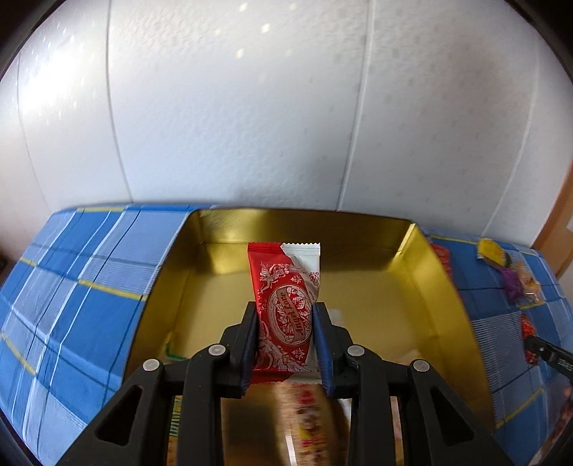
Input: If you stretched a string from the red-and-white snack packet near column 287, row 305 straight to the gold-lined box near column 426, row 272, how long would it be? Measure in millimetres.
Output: 196 mm
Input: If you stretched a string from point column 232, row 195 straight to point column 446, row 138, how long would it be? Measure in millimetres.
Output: 377 mm
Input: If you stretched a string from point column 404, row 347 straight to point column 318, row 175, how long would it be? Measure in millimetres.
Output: 265 mm
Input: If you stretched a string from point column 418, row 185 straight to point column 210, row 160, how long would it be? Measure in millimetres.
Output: 347 mm
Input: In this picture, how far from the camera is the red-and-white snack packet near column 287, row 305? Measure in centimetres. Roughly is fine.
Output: 11 cm
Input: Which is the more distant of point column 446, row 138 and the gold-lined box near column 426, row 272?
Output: point column 446, row 138
